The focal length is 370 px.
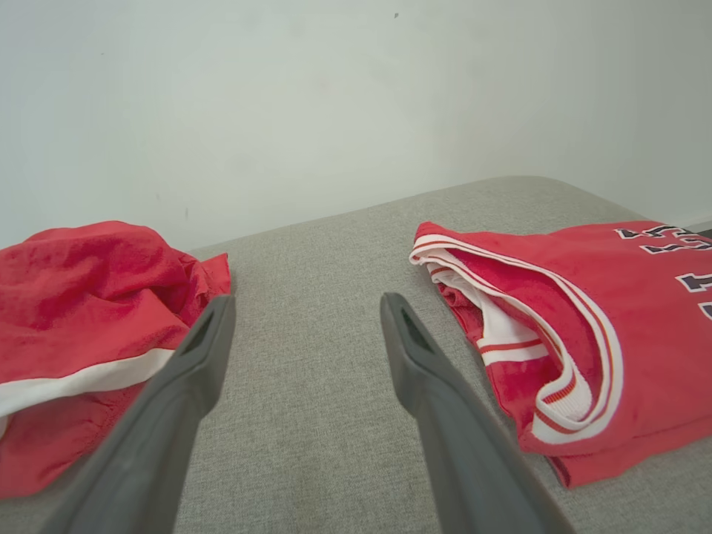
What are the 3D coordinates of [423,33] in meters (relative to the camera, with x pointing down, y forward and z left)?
(-0.332, 0.547, -0.095)

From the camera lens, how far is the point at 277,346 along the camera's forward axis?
0.247 m

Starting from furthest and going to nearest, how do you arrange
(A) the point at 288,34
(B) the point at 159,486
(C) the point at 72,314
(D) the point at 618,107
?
(D) the point at 618,107
(A) the point at 288,34
(C) the point at 72,314
(B) the point at 159,486

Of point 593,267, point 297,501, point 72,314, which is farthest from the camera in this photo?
point 593,267

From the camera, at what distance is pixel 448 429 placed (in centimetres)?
7.2

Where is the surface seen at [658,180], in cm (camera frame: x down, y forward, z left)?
(-16.0, 72.7, -56.3)

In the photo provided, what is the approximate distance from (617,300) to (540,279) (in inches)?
1.56

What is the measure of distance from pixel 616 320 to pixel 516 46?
0.527 meters

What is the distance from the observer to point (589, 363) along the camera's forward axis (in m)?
0.184

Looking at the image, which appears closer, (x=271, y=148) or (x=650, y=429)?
(x=650, y=429)

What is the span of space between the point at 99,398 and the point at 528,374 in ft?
0.781

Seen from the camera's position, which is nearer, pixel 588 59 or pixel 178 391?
pixel 178 391

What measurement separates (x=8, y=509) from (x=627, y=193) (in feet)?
3.067

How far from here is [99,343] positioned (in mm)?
189

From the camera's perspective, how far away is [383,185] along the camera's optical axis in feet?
2.076

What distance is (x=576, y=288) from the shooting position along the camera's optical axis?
8.60 inches

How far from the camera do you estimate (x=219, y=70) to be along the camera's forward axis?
1.691 ft

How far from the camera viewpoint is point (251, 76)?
1.728 feet

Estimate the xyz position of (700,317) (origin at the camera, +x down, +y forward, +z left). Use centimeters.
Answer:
(2.7, 20.0, -18.1)

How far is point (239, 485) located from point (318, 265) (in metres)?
0.200

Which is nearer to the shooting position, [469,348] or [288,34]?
[469,348]

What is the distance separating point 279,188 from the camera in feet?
1.971

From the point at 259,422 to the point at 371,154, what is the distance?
0.496 metres
